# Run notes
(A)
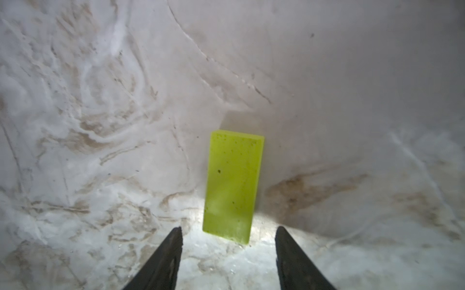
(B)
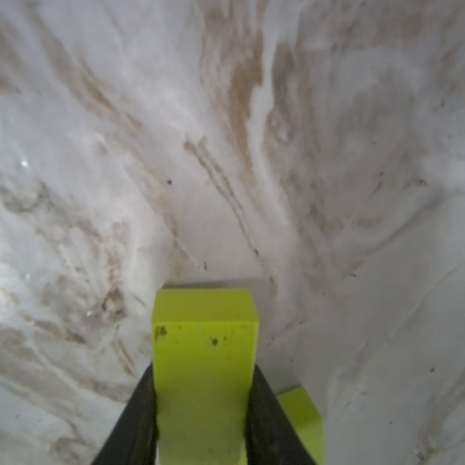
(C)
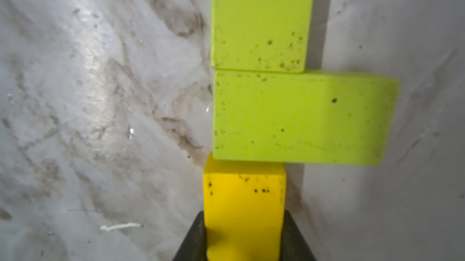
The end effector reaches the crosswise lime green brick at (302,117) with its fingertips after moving 0.018 m right, 0.052 m up and 0.002 m back.
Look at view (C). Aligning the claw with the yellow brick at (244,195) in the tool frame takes 0.000 m left and 0.025 m up.
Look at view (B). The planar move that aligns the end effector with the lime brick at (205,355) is 0.000 m right and 0.026 m up.
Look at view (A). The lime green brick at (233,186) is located 0.029 m from the end effector's fingertips.
